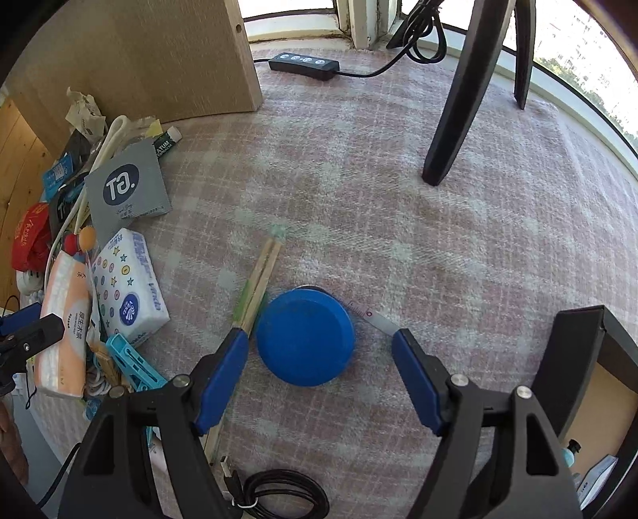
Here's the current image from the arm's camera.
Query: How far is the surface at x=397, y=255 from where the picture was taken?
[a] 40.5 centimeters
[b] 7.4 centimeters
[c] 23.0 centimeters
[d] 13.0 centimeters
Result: d
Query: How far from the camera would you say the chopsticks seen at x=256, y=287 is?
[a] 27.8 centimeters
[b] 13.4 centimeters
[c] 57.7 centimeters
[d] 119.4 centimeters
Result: b
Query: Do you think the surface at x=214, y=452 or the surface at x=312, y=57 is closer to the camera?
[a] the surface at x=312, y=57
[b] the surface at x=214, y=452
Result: b
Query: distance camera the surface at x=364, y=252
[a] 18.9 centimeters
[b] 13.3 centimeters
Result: b
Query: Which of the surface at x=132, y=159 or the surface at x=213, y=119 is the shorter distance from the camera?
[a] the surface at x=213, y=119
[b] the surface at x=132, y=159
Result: b
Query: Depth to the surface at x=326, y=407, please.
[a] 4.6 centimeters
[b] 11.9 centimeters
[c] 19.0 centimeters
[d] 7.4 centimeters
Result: b
